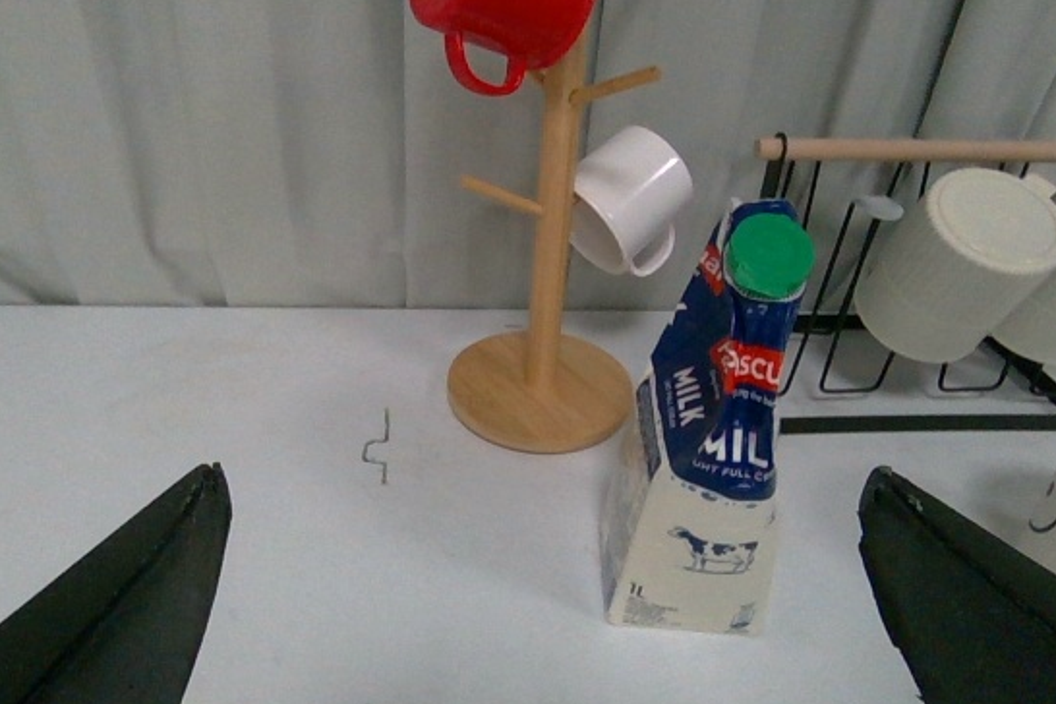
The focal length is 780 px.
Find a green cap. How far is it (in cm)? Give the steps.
Location: (766, 248)
Opposite edges: (730, 241), (811, 268)
Apparent span = √((811 - 730)² + (268 - 241)²) = 85 px
Actual span ≈ 2.9 cm
Depth = focal length × actual span / apparent span = 780 × 2.9 / 85 = 26.6 cm
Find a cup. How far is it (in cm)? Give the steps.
Location: (635, 182)
Opposite edges: (603, 270), (652, 132)
Apparent span = √((652 - 603)² + (270 - 132)²) = 146 px
Actual span ≈ 9.2 cm
Depth = focal length × actual span / apparent span = 780 × 9.2 / 146 = 49.2 cm
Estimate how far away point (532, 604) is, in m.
0.389
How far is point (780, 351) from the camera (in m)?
0.286
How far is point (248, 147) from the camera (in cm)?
52.1
